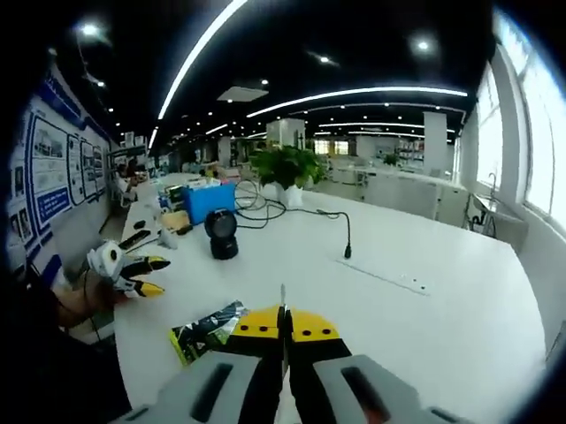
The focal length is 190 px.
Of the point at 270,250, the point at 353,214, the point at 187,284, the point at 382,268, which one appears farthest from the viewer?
the point at 353,214

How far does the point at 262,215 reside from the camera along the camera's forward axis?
848mm

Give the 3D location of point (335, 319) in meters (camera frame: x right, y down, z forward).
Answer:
(0.077, 0.185, 0.303)

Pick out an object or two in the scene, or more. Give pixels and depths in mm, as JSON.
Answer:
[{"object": "power strip", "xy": [389, 277], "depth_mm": 400}, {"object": "white table", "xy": [424, 344], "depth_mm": 207}, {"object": "stand", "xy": [221, 234], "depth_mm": 478}, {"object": "blue box", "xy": [208, 199], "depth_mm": 751}, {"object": "small black mic", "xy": [347, 251], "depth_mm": 491}, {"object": "plant", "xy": [283, 164], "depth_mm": 857}]

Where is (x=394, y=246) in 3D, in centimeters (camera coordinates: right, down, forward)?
(32.7, 9.2, 54.1)

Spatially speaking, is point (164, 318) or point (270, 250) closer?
point (164, 318)

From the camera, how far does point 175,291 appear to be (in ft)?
1.15

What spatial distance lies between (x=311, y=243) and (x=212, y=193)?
0.48 meters

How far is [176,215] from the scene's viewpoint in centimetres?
68.8

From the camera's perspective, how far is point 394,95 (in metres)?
3.31

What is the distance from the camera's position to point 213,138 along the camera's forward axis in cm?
532.9

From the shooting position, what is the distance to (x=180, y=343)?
214mm

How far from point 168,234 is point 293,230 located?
454 millimetres

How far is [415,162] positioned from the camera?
4496 millimetres

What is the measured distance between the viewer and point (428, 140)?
12.074 feet

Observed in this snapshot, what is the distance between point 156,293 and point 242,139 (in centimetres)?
592.7

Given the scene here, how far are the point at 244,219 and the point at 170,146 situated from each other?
6.23 meters
